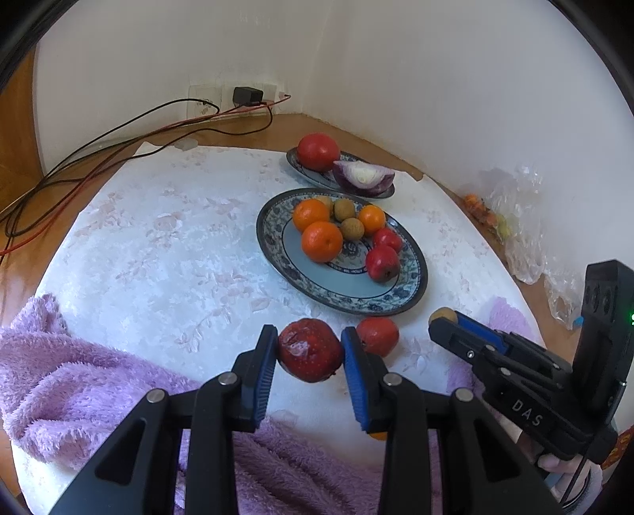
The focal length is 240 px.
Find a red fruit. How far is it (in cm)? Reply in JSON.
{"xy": [377, 334], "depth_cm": 15.2}
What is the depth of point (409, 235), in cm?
26.4
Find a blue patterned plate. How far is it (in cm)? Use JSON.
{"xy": [412, 293], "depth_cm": 20.7}
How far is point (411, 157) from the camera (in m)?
0.575
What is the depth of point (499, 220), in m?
0.425
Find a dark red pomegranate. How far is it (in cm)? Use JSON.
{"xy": [310, 350], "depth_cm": 10.3}
